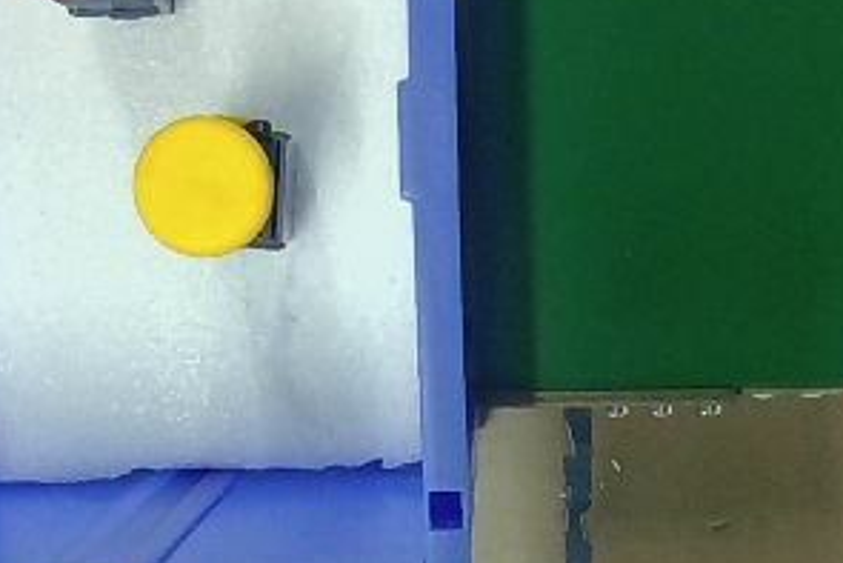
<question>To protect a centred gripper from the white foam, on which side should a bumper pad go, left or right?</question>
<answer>left</answer>
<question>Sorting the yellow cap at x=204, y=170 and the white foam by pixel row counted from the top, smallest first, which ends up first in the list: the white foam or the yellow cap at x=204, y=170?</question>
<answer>the yellow cap</answer>
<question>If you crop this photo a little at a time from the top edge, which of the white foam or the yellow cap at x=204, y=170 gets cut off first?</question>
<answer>the yellow cap</answer>
